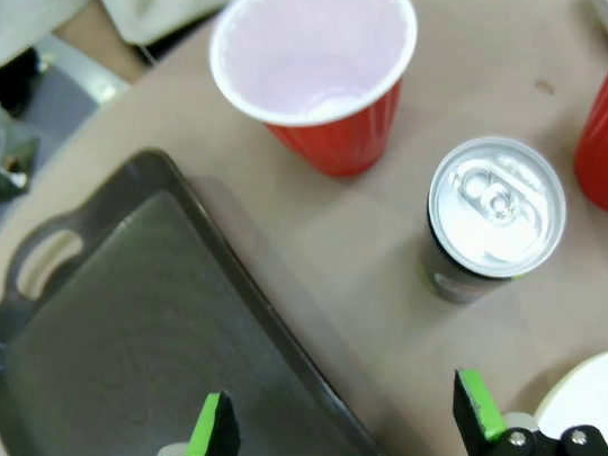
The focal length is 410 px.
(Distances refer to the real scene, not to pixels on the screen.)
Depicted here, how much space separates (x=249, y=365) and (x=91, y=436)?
130mm

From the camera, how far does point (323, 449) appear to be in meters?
0.215

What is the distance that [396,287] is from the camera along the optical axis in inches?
9.39

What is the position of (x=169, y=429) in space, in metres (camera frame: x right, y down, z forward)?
(-0.086, 0.128, 0.229)

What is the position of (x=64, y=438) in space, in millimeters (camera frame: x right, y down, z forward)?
(-174, 150, 232)

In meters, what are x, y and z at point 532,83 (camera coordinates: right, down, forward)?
(0.162, -0.104, 0.248)

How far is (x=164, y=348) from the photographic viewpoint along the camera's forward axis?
244 millimetres

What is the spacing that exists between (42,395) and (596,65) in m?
0.490

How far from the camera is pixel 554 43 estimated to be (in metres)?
0.254

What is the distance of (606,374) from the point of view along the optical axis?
16.8 cm

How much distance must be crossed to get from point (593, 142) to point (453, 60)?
0.380ft

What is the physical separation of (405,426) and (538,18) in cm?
31.7

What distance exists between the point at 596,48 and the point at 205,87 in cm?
31.5

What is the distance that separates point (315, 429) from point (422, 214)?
145 millimetres

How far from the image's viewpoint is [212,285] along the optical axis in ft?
0.832

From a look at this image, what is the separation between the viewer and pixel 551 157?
0.764 ft

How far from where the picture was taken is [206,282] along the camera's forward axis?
254mm

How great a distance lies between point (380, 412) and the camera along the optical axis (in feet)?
0.713
